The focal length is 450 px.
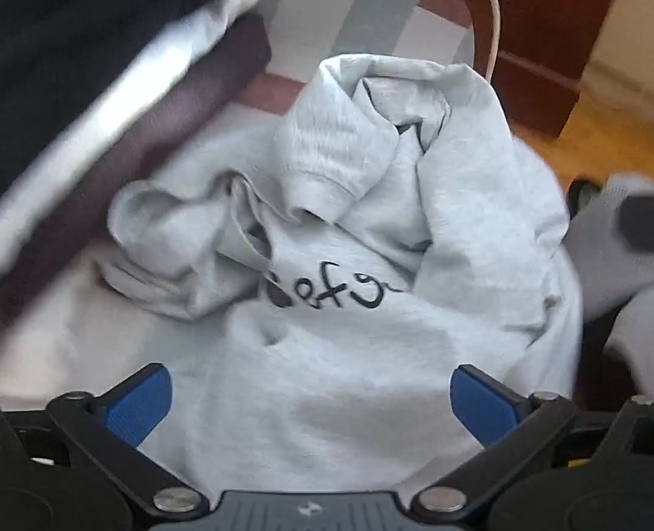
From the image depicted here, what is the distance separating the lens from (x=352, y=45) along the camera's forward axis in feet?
1.344

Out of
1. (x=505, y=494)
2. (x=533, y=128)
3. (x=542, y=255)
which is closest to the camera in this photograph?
(x=505, y=494)

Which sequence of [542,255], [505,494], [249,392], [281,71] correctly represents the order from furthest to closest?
[281,71] > [542,255] > [249,392] > [505,494]

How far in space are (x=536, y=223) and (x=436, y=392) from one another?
137mm

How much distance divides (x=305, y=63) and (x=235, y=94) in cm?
10.1

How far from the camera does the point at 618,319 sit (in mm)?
239

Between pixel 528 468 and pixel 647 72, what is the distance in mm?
797

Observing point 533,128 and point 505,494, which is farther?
point 533,128

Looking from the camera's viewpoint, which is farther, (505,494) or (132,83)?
(132,83)

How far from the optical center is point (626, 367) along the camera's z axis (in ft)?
0.723

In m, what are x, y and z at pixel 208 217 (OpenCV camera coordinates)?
(-0.068, -0.028, 0.255)

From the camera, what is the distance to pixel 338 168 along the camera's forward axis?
0.242 m

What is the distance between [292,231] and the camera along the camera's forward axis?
248 millimetres

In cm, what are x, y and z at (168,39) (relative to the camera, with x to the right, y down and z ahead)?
(-9.8, -14.2, 24.6)

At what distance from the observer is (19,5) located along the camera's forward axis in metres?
0.141

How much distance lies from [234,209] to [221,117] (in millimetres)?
132

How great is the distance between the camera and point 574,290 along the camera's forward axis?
10.74 inches

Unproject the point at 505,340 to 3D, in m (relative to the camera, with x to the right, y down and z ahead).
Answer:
(0.091, 0.038, 0.217)

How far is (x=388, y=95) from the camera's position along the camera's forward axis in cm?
27.6

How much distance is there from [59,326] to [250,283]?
0.114m

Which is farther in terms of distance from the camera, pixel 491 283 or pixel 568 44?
pixel 568 44

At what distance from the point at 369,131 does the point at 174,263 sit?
0.437 feet

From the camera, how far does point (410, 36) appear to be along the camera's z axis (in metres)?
0.406
